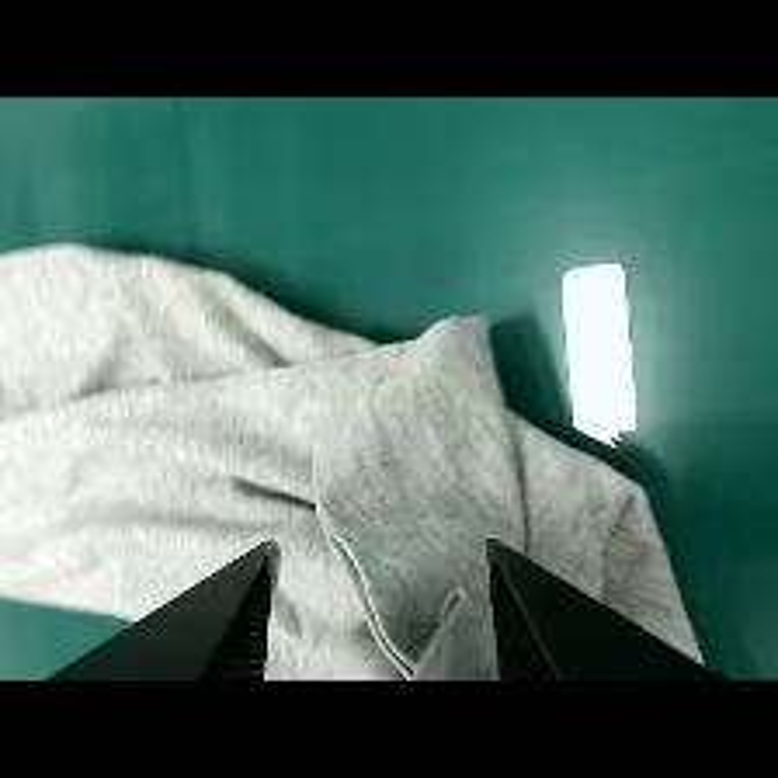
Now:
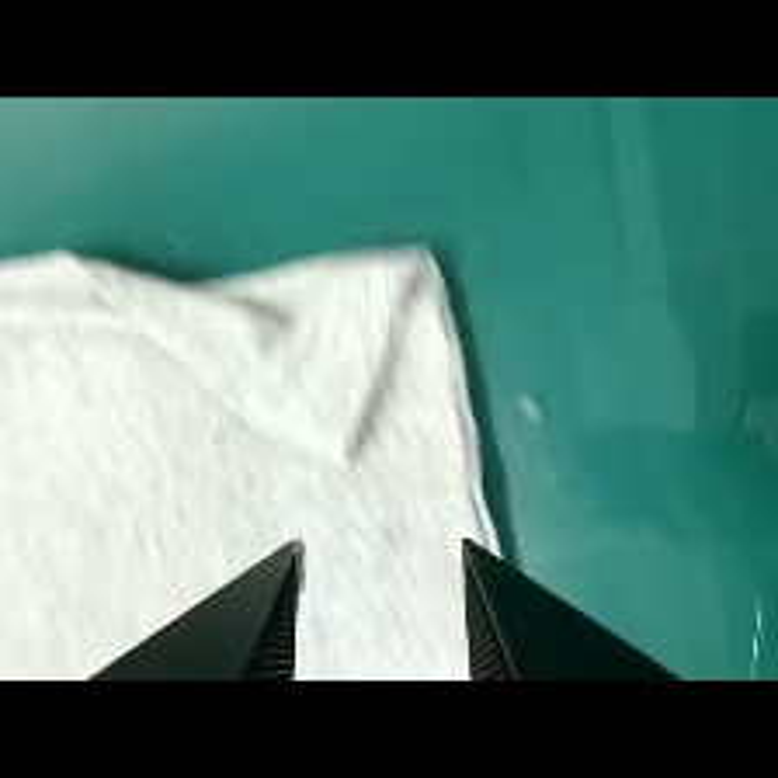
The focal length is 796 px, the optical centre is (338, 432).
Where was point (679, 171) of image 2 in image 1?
out of view
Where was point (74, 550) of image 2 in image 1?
out of view
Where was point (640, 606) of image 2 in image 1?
out of view
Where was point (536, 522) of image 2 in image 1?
out of view
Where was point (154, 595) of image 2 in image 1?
out of view
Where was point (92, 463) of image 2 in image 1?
out of view
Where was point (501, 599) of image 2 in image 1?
on the gripper
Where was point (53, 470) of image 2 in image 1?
out of view
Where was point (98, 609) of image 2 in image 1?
out of view
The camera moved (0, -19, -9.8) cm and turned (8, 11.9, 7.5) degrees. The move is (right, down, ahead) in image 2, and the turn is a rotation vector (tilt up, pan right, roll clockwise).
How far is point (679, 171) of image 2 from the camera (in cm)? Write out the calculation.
In image 1: out of view, so can't triangulate
Estimated depth: about 25.1 cm
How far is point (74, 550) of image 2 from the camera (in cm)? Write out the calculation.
In image 1: out of view, so can't triangulate
Estimated depth: about 36.4 cm
